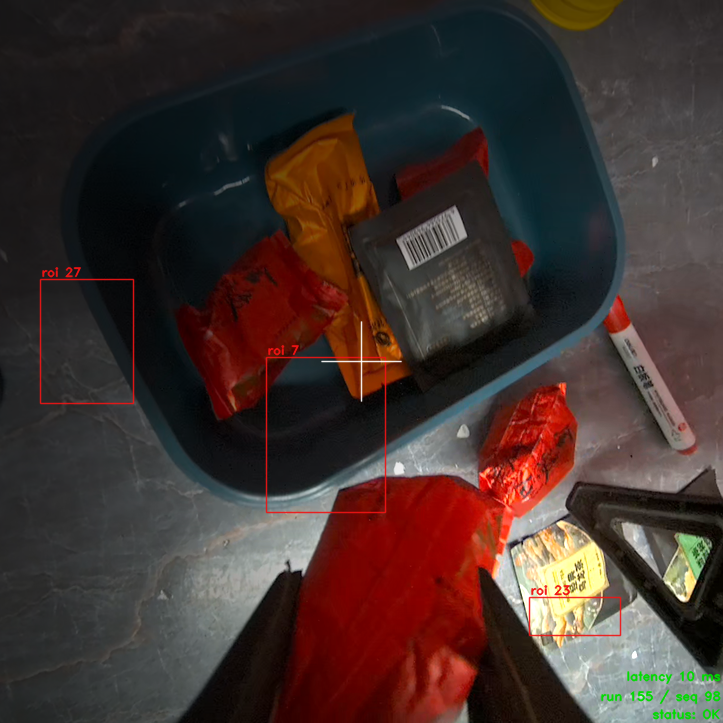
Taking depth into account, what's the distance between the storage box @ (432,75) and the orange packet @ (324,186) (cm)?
8.8 centimetres

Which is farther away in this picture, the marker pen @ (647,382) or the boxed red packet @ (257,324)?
The marker pen

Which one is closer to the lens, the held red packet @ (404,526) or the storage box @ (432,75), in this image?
The held red packet

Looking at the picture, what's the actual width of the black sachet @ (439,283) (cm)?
7.9 centimetres

